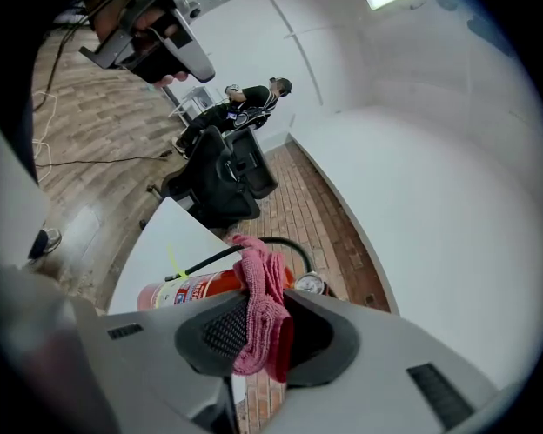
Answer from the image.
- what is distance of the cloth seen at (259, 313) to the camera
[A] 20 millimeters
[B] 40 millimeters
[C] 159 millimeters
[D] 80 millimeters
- [D] 80 millimeters
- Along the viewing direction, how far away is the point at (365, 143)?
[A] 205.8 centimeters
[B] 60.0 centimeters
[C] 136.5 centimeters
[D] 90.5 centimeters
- [D] 90.5 centimeters
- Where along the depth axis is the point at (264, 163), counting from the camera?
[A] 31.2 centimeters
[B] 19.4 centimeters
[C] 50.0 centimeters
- [C] 50.0 centimeters
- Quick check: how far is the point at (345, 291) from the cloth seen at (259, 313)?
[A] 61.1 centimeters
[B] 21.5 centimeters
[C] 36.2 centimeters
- [A] 61.1 centimeters
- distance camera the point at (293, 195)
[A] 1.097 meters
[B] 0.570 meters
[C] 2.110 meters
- [A] 1.097 meters
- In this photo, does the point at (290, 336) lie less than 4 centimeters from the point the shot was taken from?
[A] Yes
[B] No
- [B] No
